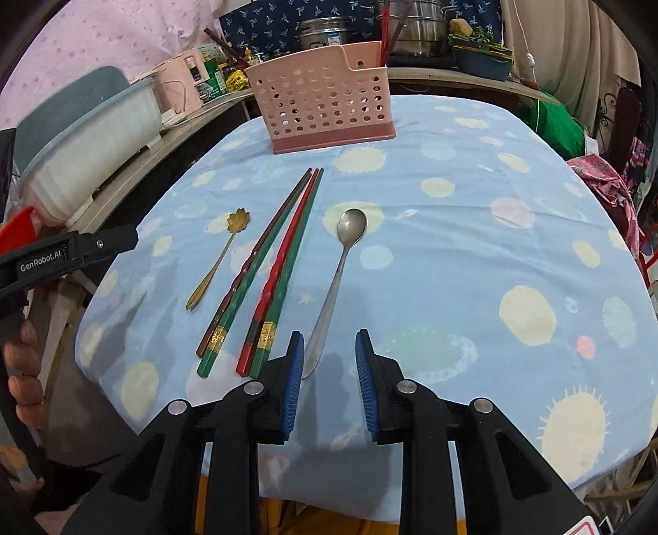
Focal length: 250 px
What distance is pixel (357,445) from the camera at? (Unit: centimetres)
approximately 11.2 cm
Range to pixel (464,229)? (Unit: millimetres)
approximately 185 mm
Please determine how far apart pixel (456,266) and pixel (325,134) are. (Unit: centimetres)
approximately 26.1 cm
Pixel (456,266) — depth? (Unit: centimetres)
approximately 16.6 cm
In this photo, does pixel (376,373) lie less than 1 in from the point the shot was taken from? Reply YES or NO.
NO
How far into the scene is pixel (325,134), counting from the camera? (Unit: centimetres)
approximately 31.7 cm
